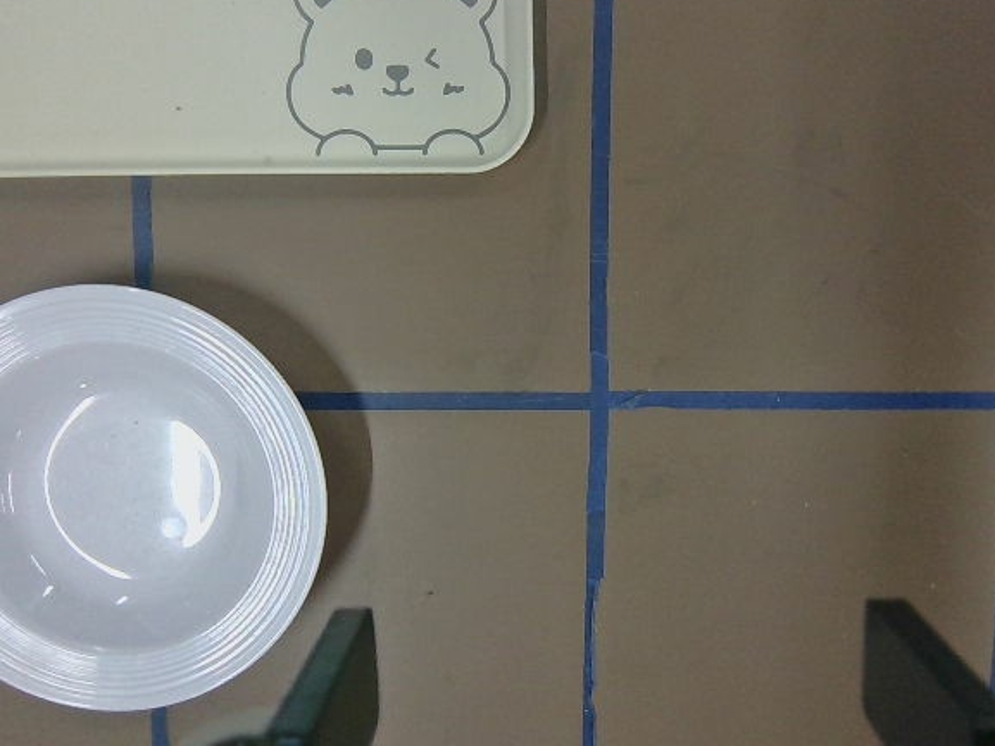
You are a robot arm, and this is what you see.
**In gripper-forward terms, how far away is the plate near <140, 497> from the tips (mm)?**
roughly 267 mm

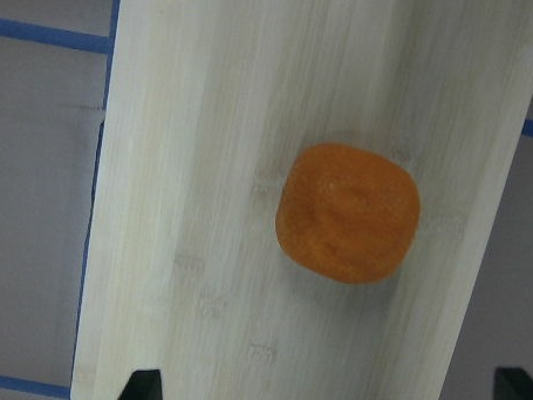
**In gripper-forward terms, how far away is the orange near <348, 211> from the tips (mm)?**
roughly 107 mm

